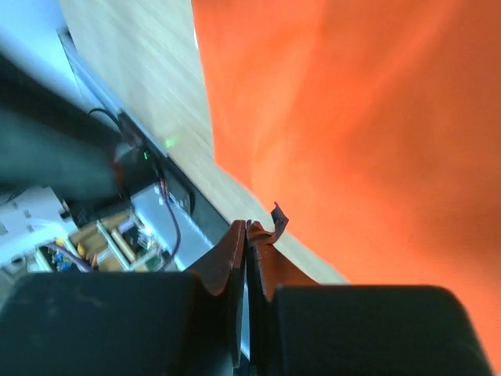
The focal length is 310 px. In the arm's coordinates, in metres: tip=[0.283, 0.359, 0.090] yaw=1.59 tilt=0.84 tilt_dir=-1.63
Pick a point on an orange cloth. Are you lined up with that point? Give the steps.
Orange cloth: at (355, 110)
Where the gripper would land if lowered vertically: (311, 178)
Error right in the image ≈ 0.013 m
Error up in the image ≈ 0.049 m
Image right, in the arm's axes = (cos(yaw), sin(yaw)) = (cos(1.59), sin(1.59)) = (-0.019, 1.000)
Image up, in the arm's axes = (-sin(yaw), cos(yaw)) = (-1.000, -0.019)
Move = error right × image right + error up × image up = 0.013 × (-0.019, 1.000) + 0.049 × (-1.000, -0.019) = (-0.049, 0.012) m
Goal = tip + move = (0.283, 0.359) + (-0.049, 0.012) = (0.234, 0.371) m
Distance to move = √((-0.049)² + 0.012²) = 0.050 m
Lined up (within 0.02 m)? 0.050 ≥ 0.02, so no
